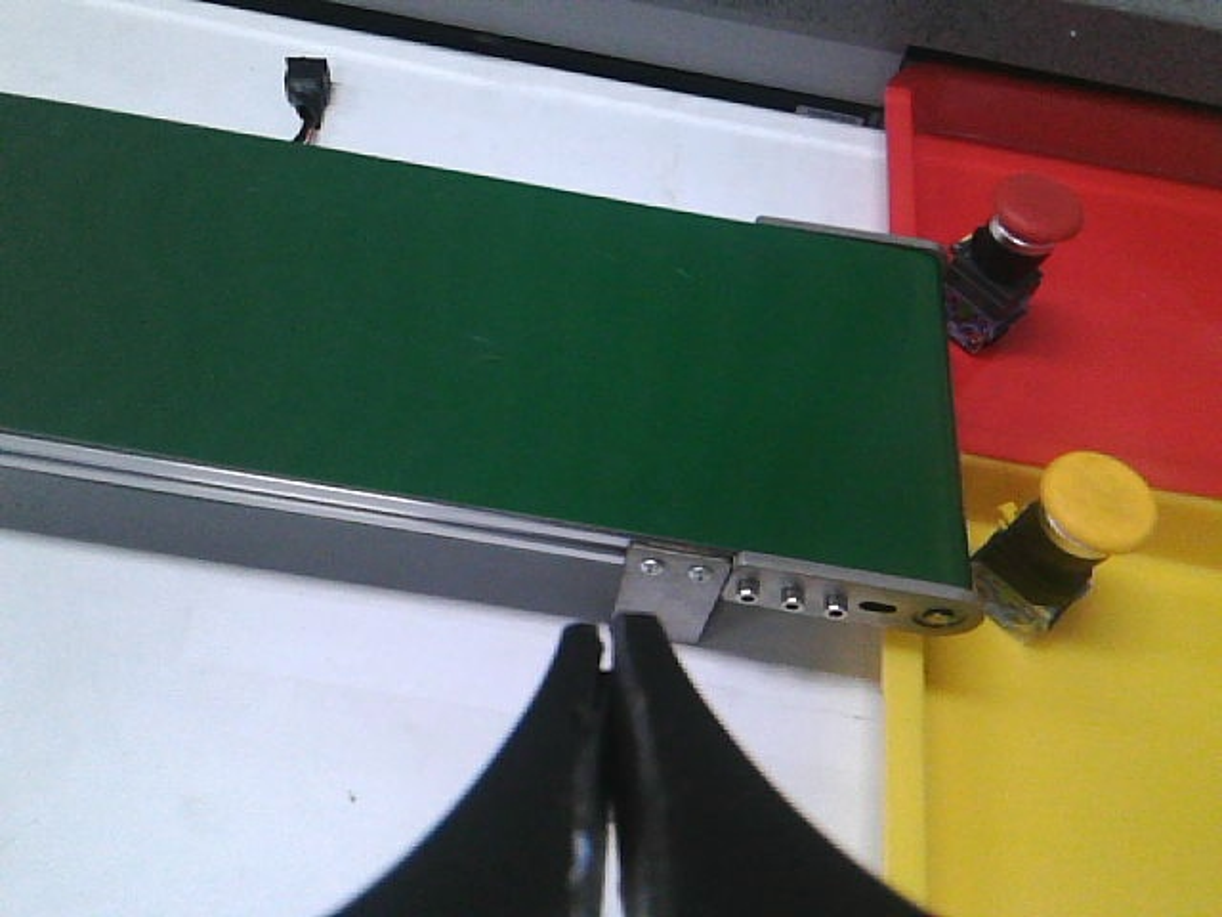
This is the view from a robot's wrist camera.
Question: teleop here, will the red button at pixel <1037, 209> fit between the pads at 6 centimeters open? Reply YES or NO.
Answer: YES

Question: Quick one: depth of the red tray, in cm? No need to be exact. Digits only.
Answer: 44

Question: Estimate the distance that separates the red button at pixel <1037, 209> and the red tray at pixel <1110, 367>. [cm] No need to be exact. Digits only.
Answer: 10

